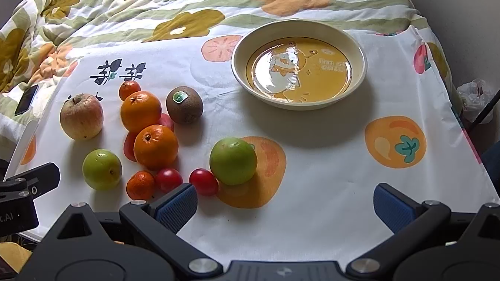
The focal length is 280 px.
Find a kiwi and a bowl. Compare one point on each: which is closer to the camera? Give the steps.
Kiwi: pixel (183, 102), depth ≈ 34.6 cm
Bowl: pixel (261, 37), depth ≈ 45.1 cm
Depths: 34.6 < 45.1
Answer: kiwi
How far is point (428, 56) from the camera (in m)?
0.410
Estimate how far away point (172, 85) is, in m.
0.418
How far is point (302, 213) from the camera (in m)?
0.293
